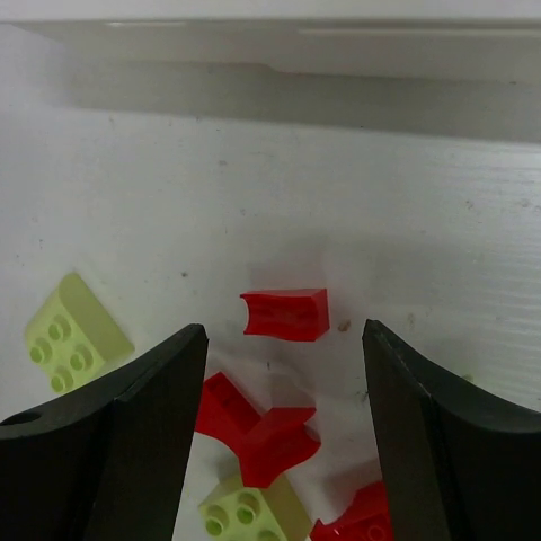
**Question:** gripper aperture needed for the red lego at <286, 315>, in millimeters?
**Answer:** The width of the red lego at <286, 315> is 18 mm.

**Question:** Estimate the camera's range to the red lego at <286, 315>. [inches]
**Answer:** From where the picture was taken, the red lego at <286, 315> is about 6.4 in away.

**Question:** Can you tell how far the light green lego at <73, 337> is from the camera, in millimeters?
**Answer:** From where the picture was taken, the light green lego at <73, 337> is about 186 mm away.

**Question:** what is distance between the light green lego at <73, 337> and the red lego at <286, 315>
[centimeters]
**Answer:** distance from the light green lego at <73, 337> to the red lego at <286, 315> is roughly 9.4 cm

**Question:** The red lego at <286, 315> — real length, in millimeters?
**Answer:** The maximum extent of the red lego at <286, 315> is roughly 30 mm.

